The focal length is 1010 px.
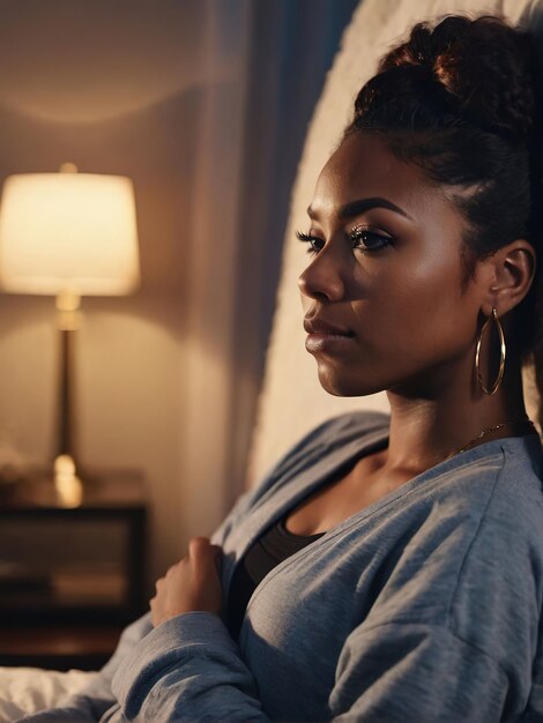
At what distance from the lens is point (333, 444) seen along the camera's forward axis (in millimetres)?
1306

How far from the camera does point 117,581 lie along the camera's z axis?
2.49 metres

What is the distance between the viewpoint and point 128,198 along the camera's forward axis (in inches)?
99.7

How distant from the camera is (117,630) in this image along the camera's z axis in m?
2.41

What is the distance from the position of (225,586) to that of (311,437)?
10.7 inches

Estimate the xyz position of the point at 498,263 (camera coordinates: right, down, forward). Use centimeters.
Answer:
(21, -9, 95)

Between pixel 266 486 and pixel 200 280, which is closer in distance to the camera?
pixel 266 486

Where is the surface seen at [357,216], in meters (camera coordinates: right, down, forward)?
(0.08, -0.14, 0.96)

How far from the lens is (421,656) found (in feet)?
2.43

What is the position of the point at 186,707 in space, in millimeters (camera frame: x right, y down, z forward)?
(-74, 302, 885)

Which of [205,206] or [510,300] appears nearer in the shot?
[510,300]

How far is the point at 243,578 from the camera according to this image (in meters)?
1.14

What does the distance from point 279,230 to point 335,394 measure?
4.82 ft

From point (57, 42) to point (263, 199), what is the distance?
0.75m

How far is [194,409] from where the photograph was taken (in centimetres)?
268

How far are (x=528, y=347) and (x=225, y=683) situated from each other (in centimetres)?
44

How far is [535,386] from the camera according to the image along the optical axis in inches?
40.4

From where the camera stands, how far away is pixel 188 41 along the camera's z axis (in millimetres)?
2812

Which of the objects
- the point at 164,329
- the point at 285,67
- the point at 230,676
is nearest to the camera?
the point at 230,676

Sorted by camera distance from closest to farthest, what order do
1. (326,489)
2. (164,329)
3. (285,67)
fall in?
(326,489) → (285,67) → (164,329)

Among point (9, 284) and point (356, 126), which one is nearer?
point (356, 126)

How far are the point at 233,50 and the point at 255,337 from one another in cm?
77
